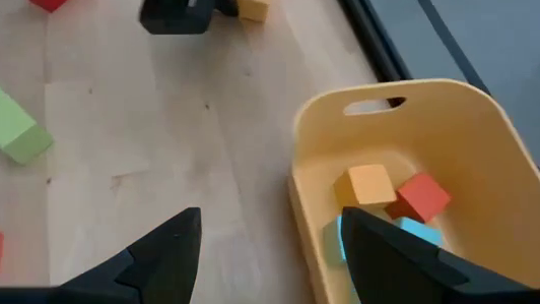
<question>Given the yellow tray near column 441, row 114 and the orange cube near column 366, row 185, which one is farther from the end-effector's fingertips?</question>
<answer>The yellow tray</answer>
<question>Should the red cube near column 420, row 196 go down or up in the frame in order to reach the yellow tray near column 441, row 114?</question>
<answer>Up</answer>
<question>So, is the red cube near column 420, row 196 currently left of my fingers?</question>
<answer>No</answer>
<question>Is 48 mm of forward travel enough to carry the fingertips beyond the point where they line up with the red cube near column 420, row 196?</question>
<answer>No</answer>
